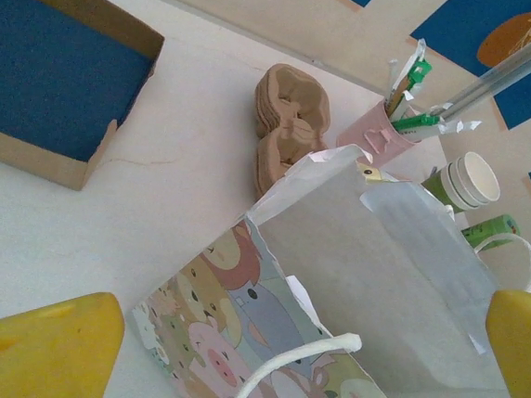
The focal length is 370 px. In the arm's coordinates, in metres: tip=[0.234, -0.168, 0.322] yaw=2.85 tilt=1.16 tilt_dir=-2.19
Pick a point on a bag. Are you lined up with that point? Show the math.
Bag: at (390, 268)
Spot straight below the gripper: (87, 388)
Error right in the picture ≈ 0.165 m
Error up in the picture ≈ 0.078 m
Picture right, in the arm's axes = (cos(yaw), sin(yaw)) = (cos(2.85), sin(2.85)) = (-0.958, 0.287)
Picture up, in the arm's axes = (-sin(yaw), cos(yaw)) = (-0.287, -0.958)
Move = error right * picture right + error up * picture up = 0.165 * (-0.958, 0.287) + 0.078 * (-0.287, -0.958) = (-0.180, -0.027) m
Goal = tip + move = (0.234, -0.168) + (-0.180, -0.027) = (0.054, -0.195) m
Distance to move = sqrt((-0.180)^2 + (-0.027)^2) = 0.182 m
Lined up (within 0.02 m)? 0.182 >= 0.02, so no
